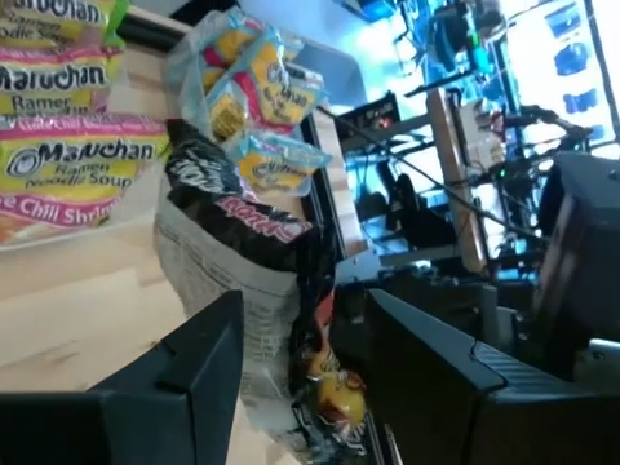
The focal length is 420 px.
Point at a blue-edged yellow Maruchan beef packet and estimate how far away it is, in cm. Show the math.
Pixel: (277, 160)
Endpoints: (261, 193), (282, 136)
Size in the image = √((282 - 261)² + (193 - 136)²) = 61 px
Physical size ≈ 6.4 cm
Distance = focal length · physical size / size in the image = 420 · 6.4 / 61 = 44.1 cm
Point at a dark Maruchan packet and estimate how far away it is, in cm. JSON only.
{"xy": [233, 244], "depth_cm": 13.9}
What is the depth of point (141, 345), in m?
0.373
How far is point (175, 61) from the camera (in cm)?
44.4
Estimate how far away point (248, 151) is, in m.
0.400
